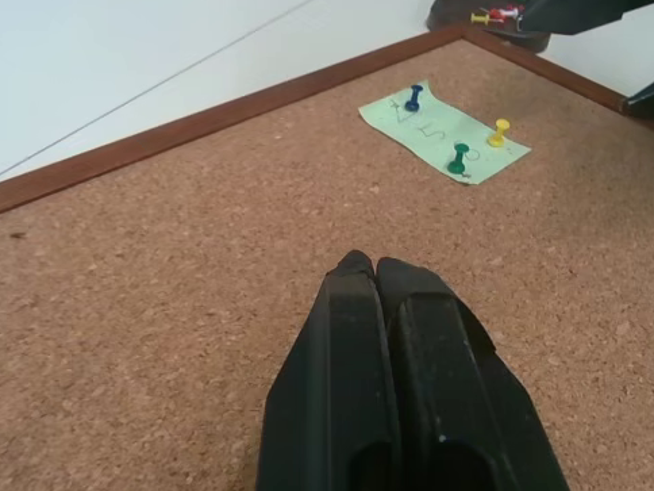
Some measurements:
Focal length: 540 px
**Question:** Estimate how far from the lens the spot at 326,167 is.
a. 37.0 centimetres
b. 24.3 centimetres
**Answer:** b

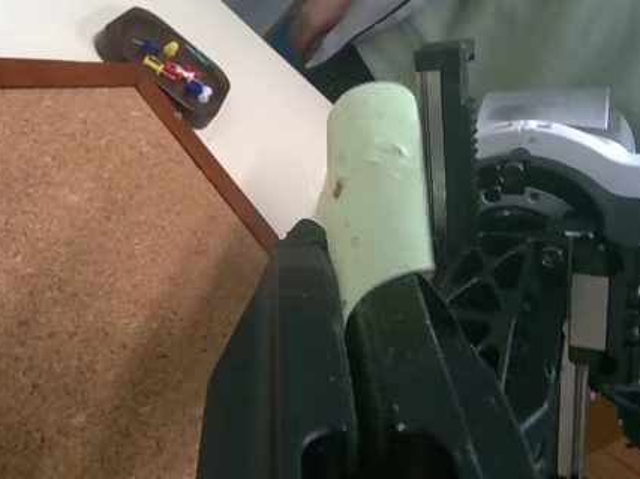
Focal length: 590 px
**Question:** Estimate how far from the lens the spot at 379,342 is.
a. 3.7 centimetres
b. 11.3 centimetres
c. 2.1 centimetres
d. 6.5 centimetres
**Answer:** d

